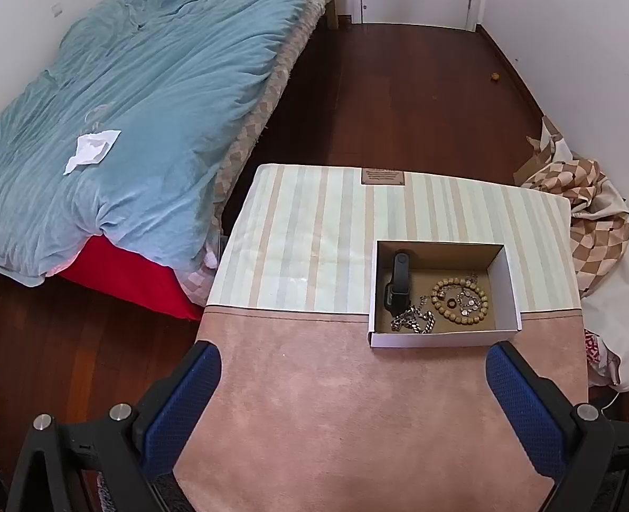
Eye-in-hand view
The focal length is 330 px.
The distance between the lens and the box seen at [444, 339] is 0.35 meters.
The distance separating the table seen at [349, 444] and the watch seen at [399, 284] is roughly 0.21 meters.
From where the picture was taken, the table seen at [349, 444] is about 0.34 meters away.
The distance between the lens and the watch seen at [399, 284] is 0.39 meters.
